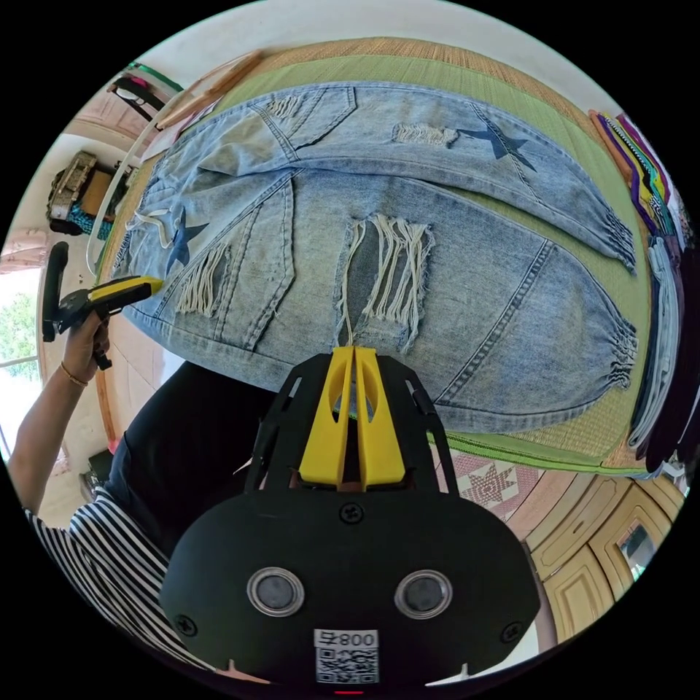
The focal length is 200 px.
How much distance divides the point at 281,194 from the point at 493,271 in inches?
8.63

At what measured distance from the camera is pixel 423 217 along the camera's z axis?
0.487 feet

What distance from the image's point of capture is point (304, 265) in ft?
0.550

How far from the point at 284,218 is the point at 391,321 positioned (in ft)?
0.479

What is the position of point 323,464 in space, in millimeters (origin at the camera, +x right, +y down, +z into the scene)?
(-9, 36, 61)

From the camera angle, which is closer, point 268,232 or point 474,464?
point 268,232

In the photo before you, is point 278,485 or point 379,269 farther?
point 379,269

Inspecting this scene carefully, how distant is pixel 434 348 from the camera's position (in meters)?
0.153

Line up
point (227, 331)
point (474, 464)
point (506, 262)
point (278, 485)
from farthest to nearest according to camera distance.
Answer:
point (474, 464) → point (227, 331) → point (506, 262) → point (278, 485)

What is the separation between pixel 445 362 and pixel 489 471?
0.845m

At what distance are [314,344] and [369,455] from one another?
0.384ft

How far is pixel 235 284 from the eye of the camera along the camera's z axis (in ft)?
0.583

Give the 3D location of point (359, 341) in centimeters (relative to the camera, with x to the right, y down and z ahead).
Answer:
(0.6, -1.0, 16.3)

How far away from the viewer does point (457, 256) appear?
146 mm

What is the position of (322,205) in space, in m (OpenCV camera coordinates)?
(-0.028, -0.140, 0.163)

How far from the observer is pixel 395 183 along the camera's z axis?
0.147m

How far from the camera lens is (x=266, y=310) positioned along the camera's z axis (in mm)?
172

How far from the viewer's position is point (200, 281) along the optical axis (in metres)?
0.183

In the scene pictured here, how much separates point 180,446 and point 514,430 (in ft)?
1.178

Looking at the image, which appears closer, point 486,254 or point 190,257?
point 486,254

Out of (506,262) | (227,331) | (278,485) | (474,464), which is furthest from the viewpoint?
(474,464)

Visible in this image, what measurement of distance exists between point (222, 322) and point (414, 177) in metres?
0.232

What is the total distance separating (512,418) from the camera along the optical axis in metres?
0.139
